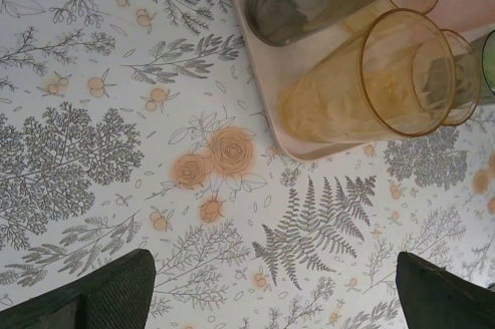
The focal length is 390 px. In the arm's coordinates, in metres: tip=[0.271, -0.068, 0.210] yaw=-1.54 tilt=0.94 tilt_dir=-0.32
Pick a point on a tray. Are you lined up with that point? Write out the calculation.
Tray: pixel (277, 67)
Going straight down, the gripper lands at: (176, 229)
Error right in the image ≈ 0.093 m
Error up in the image ≈ 0.148 m
Image right, in the arm's axes = (cos(yaw), sin(yaw)) = (cos(-1.54), sin(-1.54)) = (0.031, -1.000)
Image up, in the arm's axes = (-sin(yaw), cos(yaw)) = (1.000, 0.031)
Move = error right × image right + error up × image up = 0.093 × (0.031, -1.000) + 0.148 × (1.000, 0.031) = (0.151, -0.088) m
Target = tip + move = (0.271, -0.068) + (0.151, -0.088) = (0.422, -0.156) m
Distance to move = √(0.151² + (-0.088)²) = 0.175 m
Lined up (within 0.02 m)? 0.175 ≥ 0.02, so no
